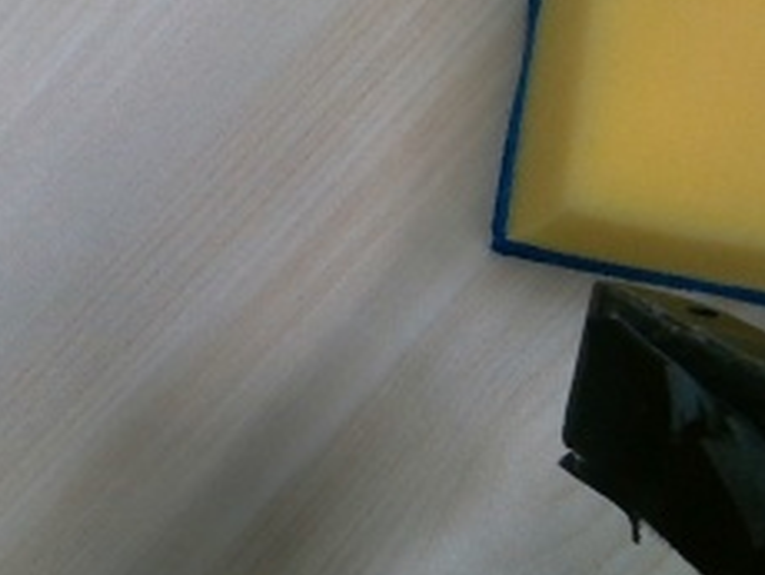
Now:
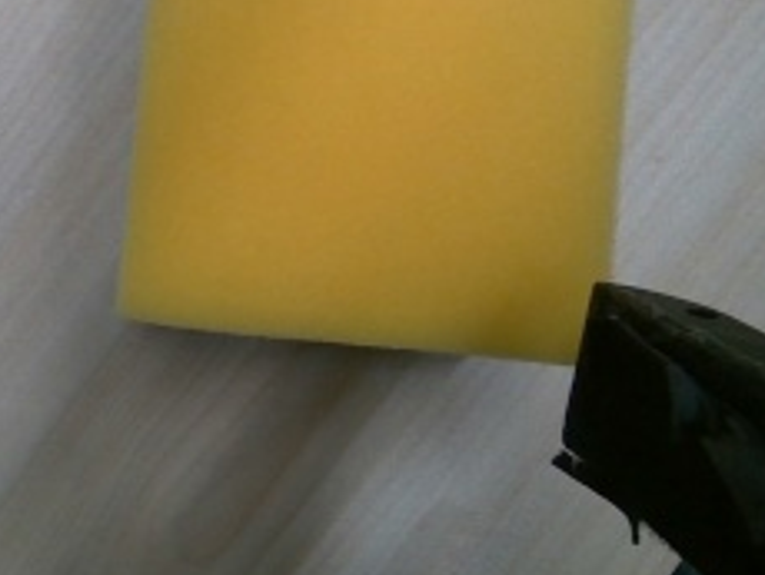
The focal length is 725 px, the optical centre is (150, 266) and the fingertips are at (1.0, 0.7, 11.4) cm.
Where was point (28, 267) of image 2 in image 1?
[391, 202]
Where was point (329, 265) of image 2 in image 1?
out of view
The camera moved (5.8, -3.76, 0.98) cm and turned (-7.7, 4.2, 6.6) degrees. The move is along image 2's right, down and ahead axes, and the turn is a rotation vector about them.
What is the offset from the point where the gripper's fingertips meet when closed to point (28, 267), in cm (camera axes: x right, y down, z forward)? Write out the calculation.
In image 1: (391, 202)
Lens distortion: small
Without the rotation = (391, 202) rotated by (7.7, -4.2, -6.6) degrees = (324, 80)
Parallax in x = 324 - 28 = 296 px
Pixels from centre = 324 - 150 = 174 px
Depth = (focal length × move right - pixels from centre × move ahead) / parallax = (725 × 5.8 - 174 × 0.98) / 296 = (4205 - 170.52) / 296 = 4034.48 / 296 = 13.6 cm
Right of the camera = (x - centre x) × depth / focal length = (28 - 150) × 13.6 / 725 = -2.3 cm
Down from the camera = (y - centre y) × depth / focal length = (267 - 266) × 13.6 / 725 = 0.0 cm
From the fingertips = (right, down, depth) - fingertips = (-2.3, 0.0, 13.6) - (1.0, 0.7, 11.4) = (-3.3, -0.7, 2.2) cm
Would closing now pinch that exact spot? no
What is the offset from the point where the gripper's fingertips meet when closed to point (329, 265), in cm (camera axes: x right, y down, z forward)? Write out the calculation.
In image 1: out of view, so can't triangulate
Depth ≈ 10.1 cm
Right of the camera = (x - centre x) × depth / focal length = (329 - 150) × 10.1 / 725 = 2.5 cm
Down from the camera = (y - centre y) × depth / focal length = (265 - 266) × 10.1 / 725 = 0.0 cm
From the fingertips = (right, down, depth) - fingertips = (2.5, 0.0, 10.1) - (1.0, 0.7, 11.4) = (1.5, -0.7, -1.3) cm
Would closing now pinch that exact spot? maybe
